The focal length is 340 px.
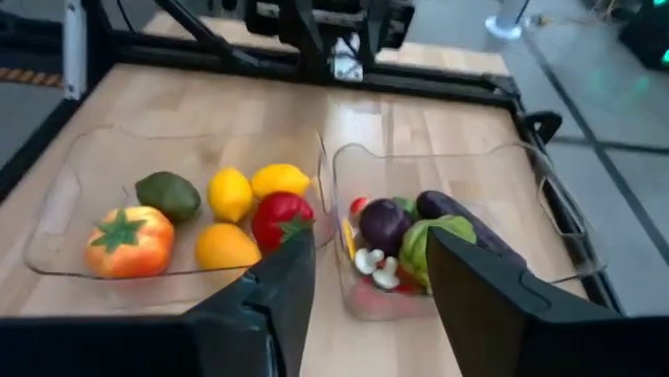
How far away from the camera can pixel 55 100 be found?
20.02 inches

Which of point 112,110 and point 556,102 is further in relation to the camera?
point 556,102

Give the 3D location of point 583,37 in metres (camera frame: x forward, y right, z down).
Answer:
(2.937, 2.181, -1.329)

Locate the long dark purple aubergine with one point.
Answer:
[479, 228]

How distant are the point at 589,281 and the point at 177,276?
0.49 m

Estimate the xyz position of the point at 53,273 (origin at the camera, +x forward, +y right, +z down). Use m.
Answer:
(0.356, -0.296, 0.089)

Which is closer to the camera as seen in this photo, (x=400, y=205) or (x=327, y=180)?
(x=400, y=205)

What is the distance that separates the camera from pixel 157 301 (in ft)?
1.16

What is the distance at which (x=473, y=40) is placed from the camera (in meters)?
2.68

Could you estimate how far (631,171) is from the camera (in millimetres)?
1900

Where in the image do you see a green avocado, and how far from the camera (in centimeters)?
(167, 194), 37.9 centimeters

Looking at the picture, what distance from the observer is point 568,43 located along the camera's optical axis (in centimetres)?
281.6

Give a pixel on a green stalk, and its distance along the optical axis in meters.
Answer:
(129, 240), 0.326 meters

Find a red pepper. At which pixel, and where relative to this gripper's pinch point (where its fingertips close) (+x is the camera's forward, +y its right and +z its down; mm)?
[279,218], offset (246, -67, 11)

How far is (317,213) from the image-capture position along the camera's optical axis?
1.453ft

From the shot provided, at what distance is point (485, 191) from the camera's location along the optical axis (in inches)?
19.63

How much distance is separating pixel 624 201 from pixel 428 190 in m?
1.86

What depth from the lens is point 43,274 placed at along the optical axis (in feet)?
1.17

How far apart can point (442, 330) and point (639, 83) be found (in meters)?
3.21

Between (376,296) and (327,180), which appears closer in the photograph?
(376,296)

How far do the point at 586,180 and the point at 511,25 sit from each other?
176.3cm
